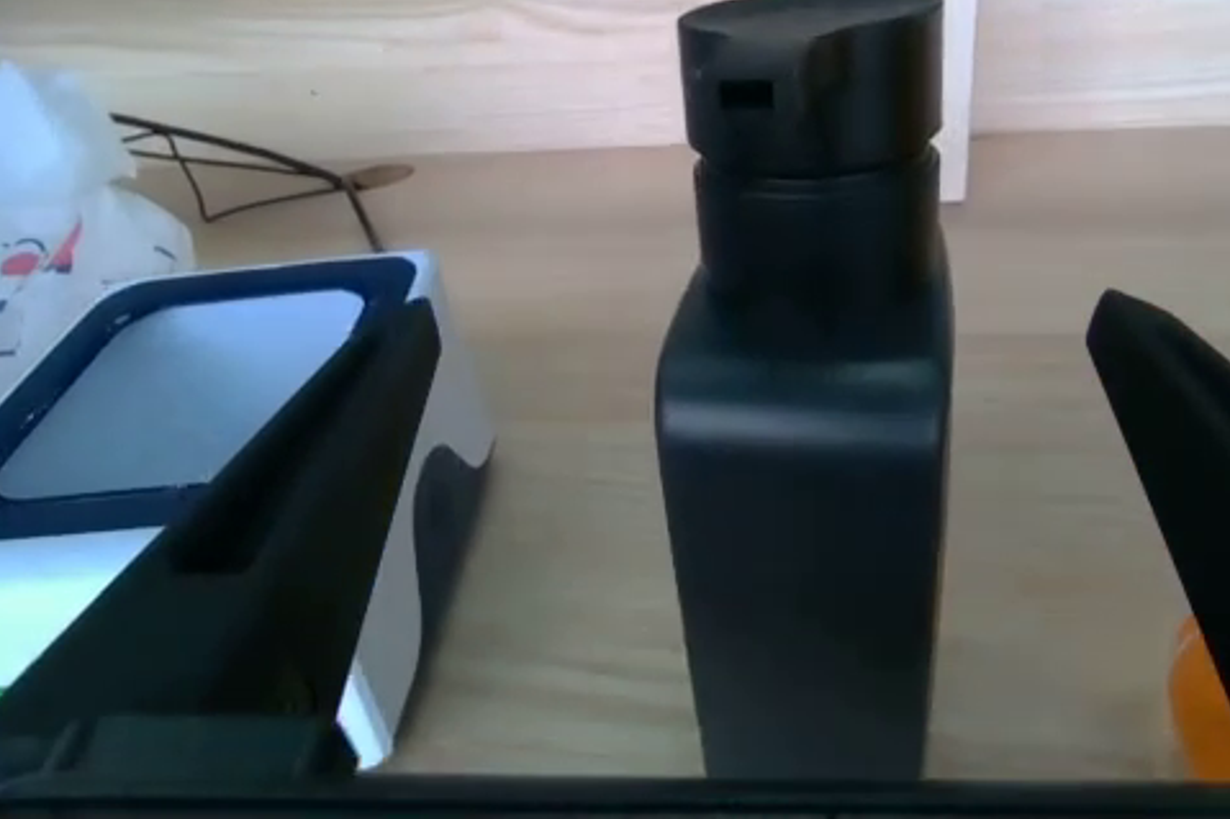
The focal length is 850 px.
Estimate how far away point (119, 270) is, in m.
0.342
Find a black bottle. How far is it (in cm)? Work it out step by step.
Location: (807, 409)
Edges: (656, 382), (951, 382)
Apparent span = 951 - 656 = 295 px
Real span ~ 3.4 cm
Depth = focal length * real span / apparent span = 850 * 3.4 / 295 = 9.8 cm
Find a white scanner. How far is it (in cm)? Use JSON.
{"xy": [173, 450], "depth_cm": 17.9}
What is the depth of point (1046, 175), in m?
0.410
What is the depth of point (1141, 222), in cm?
36.3
